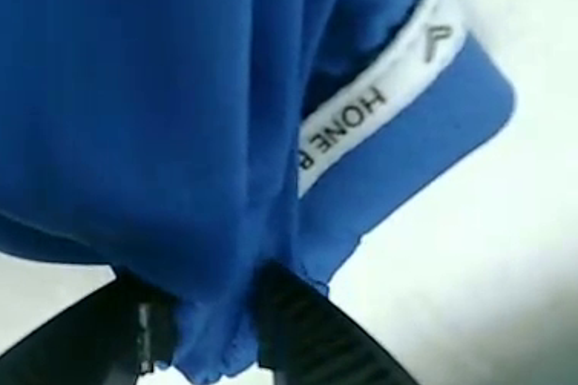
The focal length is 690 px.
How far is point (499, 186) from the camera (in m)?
0.127
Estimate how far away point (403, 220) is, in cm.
13.0
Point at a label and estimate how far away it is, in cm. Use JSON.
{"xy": [364, 114], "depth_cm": 11.1}
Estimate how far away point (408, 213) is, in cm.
13.0
